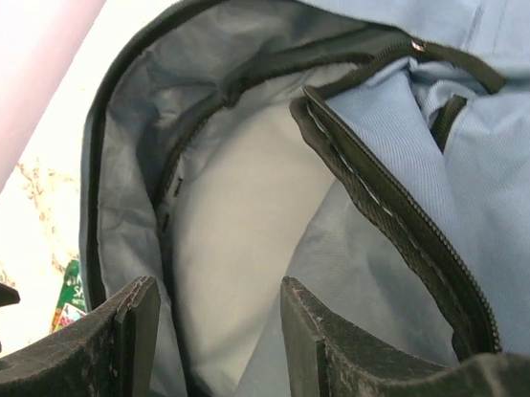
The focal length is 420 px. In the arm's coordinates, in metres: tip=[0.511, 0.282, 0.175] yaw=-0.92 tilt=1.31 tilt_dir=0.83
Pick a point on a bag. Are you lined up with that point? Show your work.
Bag: at (420, 158)
Where the gripper would land if lowered straight down: (317, 320)
Offset right in the picture ≈ 0.066 m
Offset up in the picture ≈ 0.064 m
Picture right, in the arm's axes = (cos(yaw), sin(yaw)) = (cos(-0.92), sin(-0.92)) = (0.606, -0.796)
Picture up, in the arm's axes = (-sin(yaw), cos(yaw)) = (0.796, 0.606)
Move = offset right * picture right + offset up * picture up = 0.066 * (0.606, -0.796) + 0.064 * (0.796, 0.606) = (0.091, -0.014) m
Goal = tip + move = (0.511, 0.282) + (0.091, -0.014) = (0.602, 0.268) m
Distance to move = sqrt(0.091^2 + (-0.014)^2) = 0.092 m
Lined up (within 0.02 m)? 0.092 >= 0.02, so no
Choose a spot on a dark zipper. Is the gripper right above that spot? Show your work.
Dark zipper: at (454, 105)
Where the gripper would land if lowered straight down: (317, 320)
Offset right in the picture ≈ 0.084 m
Offset up in the picture ≈ 0.094 m
Picture right, in the arm's axes = (cos(yaw), sin(yaw)) = (cos(-0.92), sin(-0.92)) = (0.606, -0.796)
Picture up, in the arm's axes = (-sin(yaw), cos(yaw)) = (0.796, 0.606)
Move = offset right * picture right + offset up * picture up = 0.084 * (0.606, -0.796) + 0.094 * (0.796, 0.606) = (0.126, -0.010) m
Goal = tip + move = (0.511, 0.282) + (0.126, -0.010) = (0.637, 0.272) m
Distance to move = sqrt(0.126^2 + (-0.010)^2) = 0.126 m
Lined up (within 0.02 m)? 0.126 >= 0.02, so no
